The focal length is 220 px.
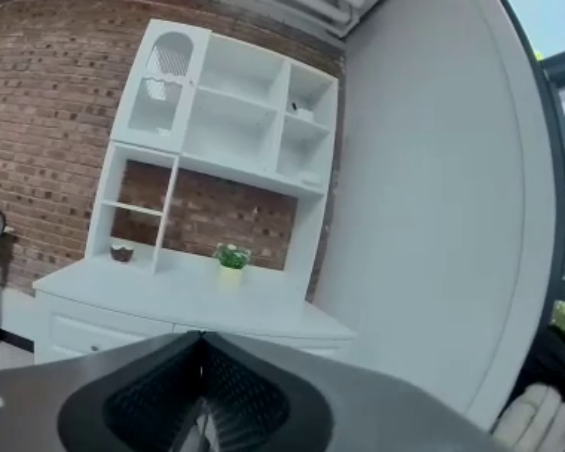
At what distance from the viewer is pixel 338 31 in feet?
4.54

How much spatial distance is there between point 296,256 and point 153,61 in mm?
1170

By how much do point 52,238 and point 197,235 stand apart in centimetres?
81.4

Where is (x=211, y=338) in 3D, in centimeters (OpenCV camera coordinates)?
(-3.0, 5.3, 9.5)

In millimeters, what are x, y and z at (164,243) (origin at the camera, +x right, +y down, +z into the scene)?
(-612, 94, 1059)

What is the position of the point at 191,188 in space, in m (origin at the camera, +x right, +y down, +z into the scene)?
(-0.477, -0.207, 1.112)

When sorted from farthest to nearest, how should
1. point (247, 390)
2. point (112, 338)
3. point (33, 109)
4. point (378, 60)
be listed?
point (378, 60), point (33, 109), point (112, 338), point (247, 390)

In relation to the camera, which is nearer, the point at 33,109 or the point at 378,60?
the point at 33,109

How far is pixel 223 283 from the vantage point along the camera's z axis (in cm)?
95.5

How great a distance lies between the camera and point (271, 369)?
74 millimetres

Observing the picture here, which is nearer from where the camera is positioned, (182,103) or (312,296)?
(182,103)

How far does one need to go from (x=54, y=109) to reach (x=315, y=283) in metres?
1.88

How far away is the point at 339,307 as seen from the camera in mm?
1217

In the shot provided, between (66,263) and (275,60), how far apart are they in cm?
155.9

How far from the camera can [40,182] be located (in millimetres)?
712

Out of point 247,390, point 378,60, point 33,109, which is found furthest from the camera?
point 378,60

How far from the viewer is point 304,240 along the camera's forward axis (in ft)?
3.91

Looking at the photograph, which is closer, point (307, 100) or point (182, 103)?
point (182, 103)

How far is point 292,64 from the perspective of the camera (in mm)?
1026

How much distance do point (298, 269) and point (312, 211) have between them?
0.30 metres

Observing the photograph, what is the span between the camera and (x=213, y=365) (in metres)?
0.09

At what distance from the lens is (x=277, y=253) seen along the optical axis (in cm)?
137.3

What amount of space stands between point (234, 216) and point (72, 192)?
2.992ft
